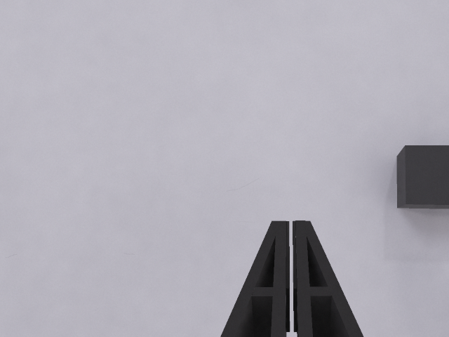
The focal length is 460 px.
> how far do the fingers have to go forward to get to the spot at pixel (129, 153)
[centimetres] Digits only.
11.2
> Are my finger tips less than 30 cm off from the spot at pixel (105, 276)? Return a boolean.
True
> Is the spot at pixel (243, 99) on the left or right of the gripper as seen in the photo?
left
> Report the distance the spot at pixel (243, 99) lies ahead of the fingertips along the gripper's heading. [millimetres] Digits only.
123
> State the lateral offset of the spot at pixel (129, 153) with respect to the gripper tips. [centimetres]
left: 8.5
